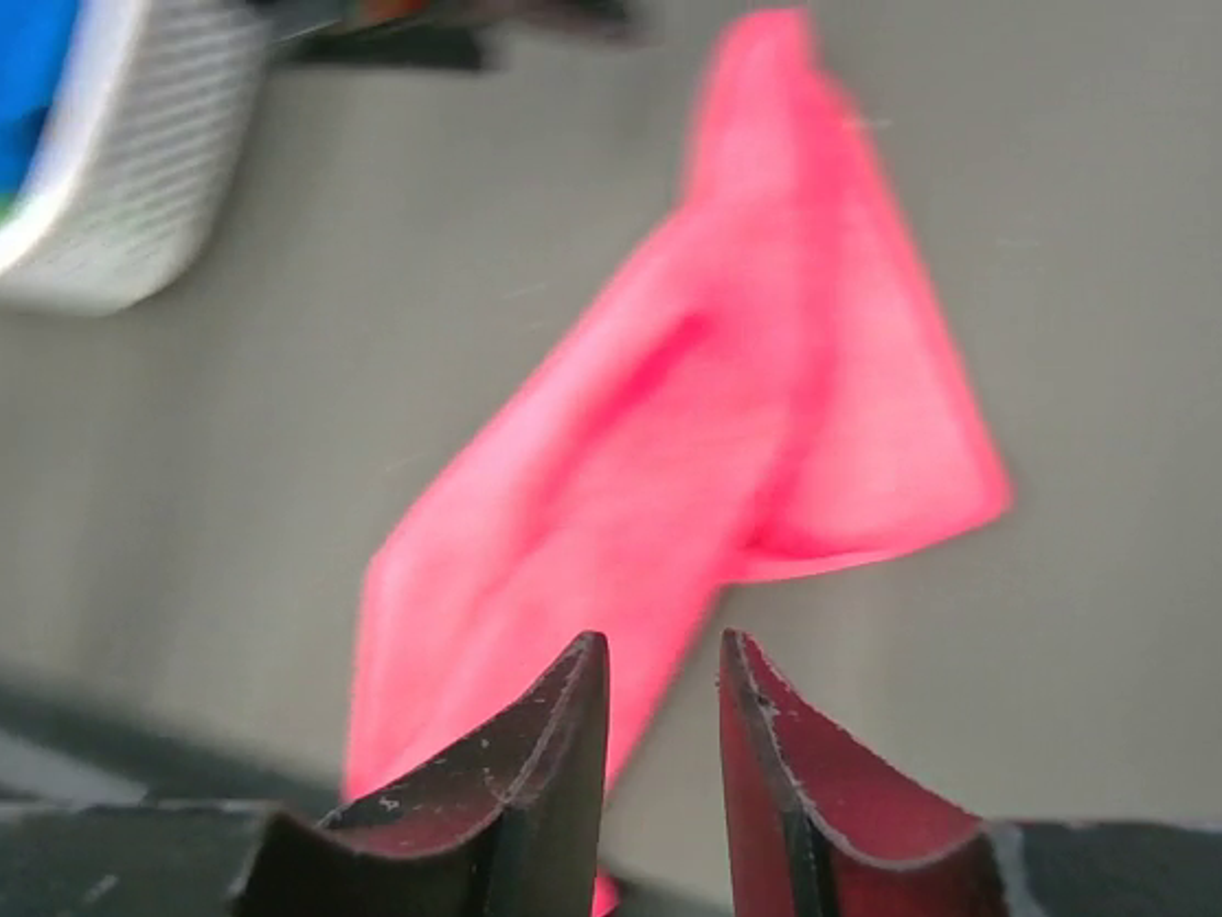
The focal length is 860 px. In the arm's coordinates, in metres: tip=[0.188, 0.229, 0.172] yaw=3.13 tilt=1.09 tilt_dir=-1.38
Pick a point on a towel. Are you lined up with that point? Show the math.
Towel: pixel (755, 415)
Spot straight below the gripper: (835, 670)
Gap right in the picture ≈ -0.026 m
Gap up in the picture ≈ 0.096 m
Picture right, in the arm's axes = (cos(yaw), sin(yaw)) = (cos(3.13), sin(3.13)) = (-1.000, 0.012)
Picture up, in the arm's axes = (-sin(yaw), cos(yaw)) = (-0.012, -1.000)
Move = gap right * picture right + gap up * picture up = -0.026 * (-1.000, 0.012) + 0.096 * (-0.012, -1.000) = (0.025, -0.096) m
New position = tip + move = (0.188, 0.229) + (0.025, -0.096) = (0.213, 0.133) m
Distance to move = sqrt(0.025^2 + (-0.096)^2) = 0.099 m
Lined up (within 0.02 m)? 0.099 >= 0.02, so no
